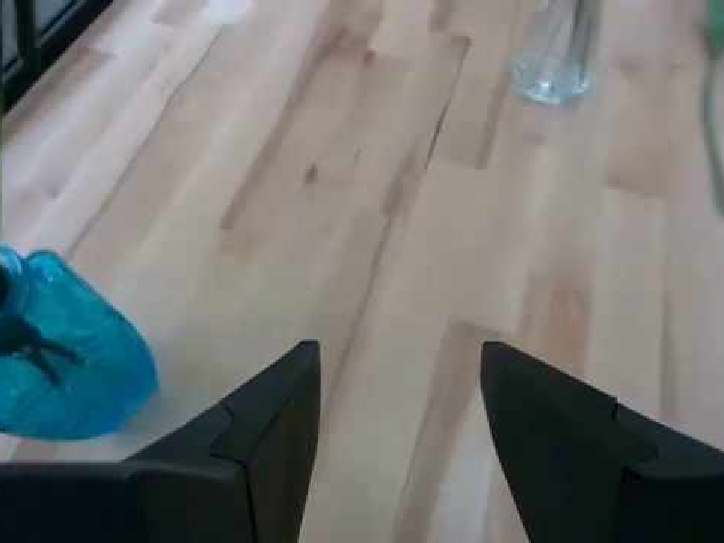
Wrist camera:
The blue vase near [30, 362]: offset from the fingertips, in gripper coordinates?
Left 15.1 centimeters, down 5.0 centimeters, forward 8.5 centimeters.
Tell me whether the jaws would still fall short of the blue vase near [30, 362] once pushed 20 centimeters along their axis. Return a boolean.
False
